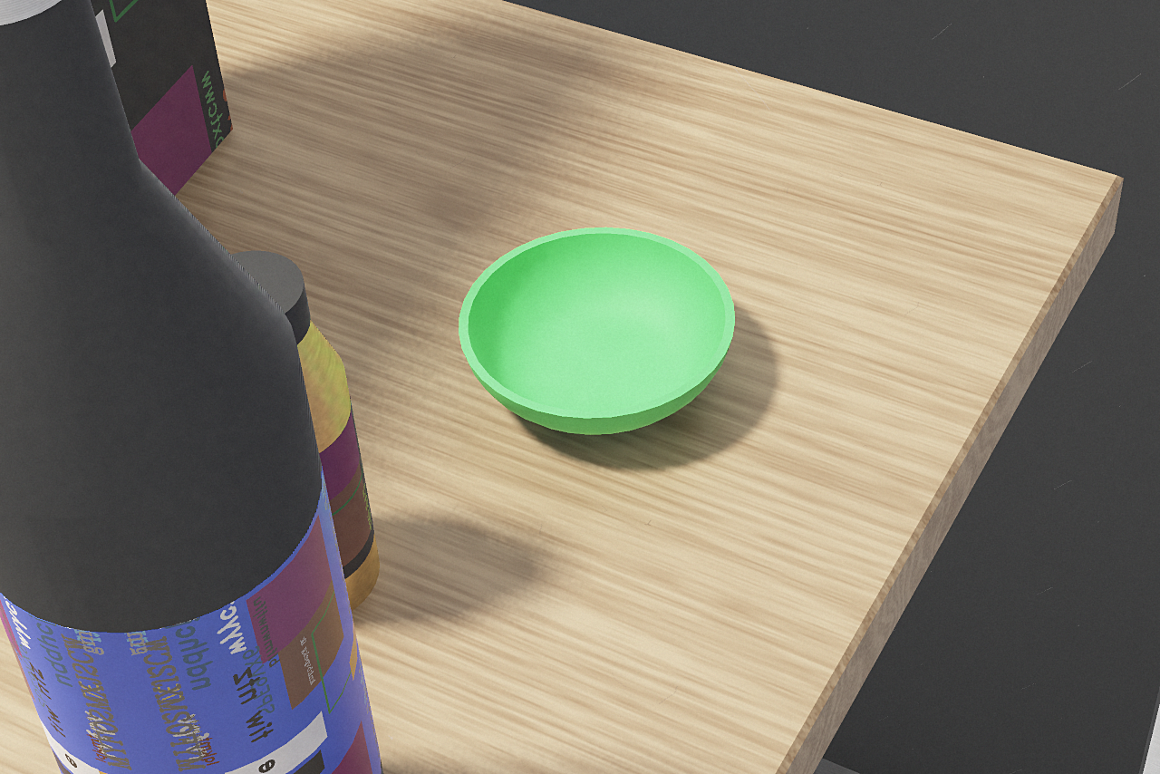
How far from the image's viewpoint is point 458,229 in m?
0.75

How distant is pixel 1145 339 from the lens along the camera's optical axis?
1216 mm

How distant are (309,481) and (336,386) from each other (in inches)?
5.12

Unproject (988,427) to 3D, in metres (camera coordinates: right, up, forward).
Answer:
(0.131, -0.013, 0.678)

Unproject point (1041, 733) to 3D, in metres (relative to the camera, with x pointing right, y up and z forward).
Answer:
(0.328, -0.247, 1.505)

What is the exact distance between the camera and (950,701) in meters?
1.53

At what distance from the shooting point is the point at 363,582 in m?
0.62

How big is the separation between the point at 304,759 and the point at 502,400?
0.627 ft

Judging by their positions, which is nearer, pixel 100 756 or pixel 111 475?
pixel 111 475

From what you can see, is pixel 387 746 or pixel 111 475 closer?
pixel 111 475

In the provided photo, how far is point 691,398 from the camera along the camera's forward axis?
25.77 inches

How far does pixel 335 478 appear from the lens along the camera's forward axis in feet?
1.93

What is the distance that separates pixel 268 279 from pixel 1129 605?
93.9 centimetres

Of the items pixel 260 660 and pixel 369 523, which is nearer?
pixel 260 660

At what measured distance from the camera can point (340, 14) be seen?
2.760 feet

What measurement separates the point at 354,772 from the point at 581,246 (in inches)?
9.65

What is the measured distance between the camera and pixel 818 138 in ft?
2.53
